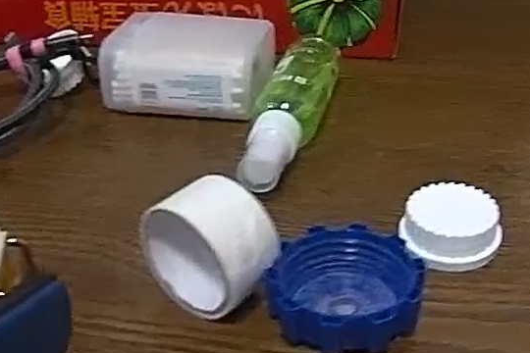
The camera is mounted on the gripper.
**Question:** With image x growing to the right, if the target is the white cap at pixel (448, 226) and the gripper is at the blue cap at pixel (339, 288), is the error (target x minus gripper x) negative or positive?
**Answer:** positive

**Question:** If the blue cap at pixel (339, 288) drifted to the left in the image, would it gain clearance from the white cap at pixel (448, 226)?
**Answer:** yes

